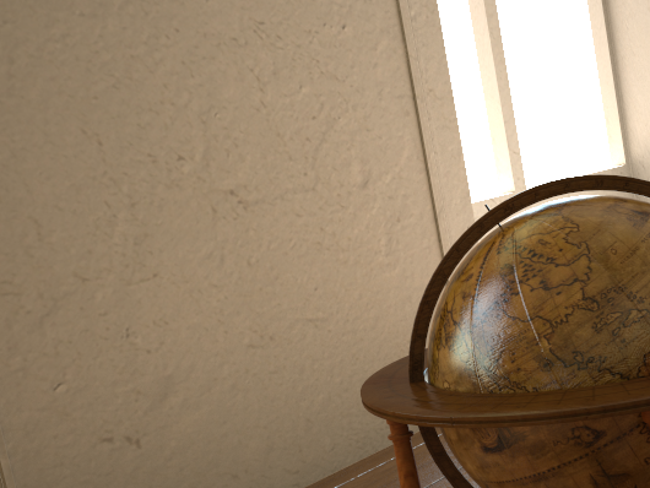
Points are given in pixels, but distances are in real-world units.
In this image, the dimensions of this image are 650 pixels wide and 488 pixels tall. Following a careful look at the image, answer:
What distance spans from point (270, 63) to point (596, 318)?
11.6ft

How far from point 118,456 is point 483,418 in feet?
9.24

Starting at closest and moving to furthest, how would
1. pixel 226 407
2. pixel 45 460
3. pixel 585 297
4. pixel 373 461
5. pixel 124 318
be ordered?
pixel 585 297, pixel 45 460, pixel 124 318, pixel 226 407, pixel 373 461

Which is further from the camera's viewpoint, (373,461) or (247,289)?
(373,461)

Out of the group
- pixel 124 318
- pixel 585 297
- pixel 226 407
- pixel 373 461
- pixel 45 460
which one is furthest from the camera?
pixel 373 461

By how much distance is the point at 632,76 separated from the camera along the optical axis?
1020 centimetres

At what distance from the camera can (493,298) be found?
2.62 meters

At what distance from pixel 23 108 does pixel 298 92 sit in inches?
63.3

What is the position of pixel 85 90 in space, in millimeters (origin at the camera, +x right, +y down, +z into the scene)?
(-1034, -661, 4911)

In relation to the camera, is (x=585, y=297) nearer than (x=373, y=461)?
Yes

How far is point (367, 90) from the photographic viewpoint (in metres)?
6.22

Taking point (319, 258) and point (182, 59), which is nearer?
point (182, 59)

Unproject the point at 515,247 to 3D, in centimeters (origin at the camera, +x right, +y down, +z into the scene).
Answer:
(47, 1, 268)

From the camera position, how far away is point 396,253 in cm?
628

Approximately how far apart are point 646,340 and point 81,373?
9.62ft

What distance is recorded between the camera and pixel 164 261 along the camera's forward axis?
5115 mm

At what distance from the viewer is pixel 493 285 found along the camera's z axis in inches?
104

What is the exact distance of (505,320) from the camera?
2.57 meters

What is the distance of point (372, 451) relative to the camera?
5.98m

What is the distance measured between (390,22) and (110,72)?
201 cm

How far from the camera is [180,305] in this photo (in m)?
5.16

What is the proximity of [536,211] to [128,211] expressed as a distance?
2623mm

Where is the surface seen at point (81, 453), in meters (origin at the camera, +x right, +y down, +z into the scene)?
(-1.04, 0.90, 4.70)
